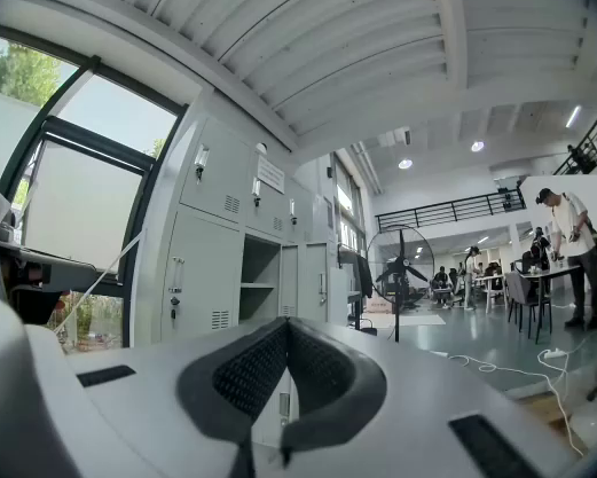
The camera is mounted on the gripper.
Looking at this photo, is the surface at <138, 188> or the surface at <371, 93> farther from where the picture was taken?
surface at <371, 93>
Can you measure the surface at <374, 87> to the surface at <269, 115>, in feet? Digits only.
3.5
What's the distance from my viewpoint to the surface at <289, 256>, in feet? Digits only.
2.9
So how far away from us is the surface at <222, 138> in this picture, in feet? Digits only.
2.1
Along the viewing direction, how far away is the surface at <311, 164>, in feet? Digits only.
7.8
